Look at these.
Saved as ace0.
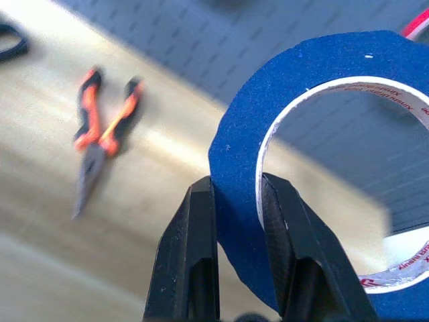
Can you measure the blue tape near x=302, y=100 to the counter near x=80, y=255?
Approx. 0.201 m

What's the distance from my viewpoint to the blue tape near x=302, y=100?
Approx. 0.096 m

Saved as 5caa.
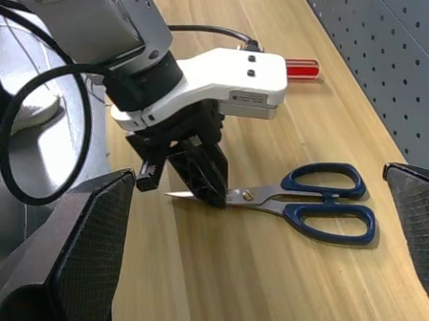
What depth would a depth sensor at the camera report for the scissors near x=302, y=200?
Approx. 0.335 m

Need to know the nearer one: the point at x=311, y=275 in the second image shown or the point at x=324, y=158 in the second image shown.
The point at x=311, y=275 in the second image shown

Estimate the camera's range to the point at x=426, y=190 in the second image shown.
Approx. 0.086 m

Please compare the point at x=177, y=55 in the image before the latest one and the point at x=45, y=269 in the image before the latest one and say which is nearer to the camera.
The point at x=45, y=269 in the image before the latest one

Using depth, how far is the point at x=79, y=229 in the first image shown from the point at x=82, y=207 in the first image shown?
Approx. 0.019 m

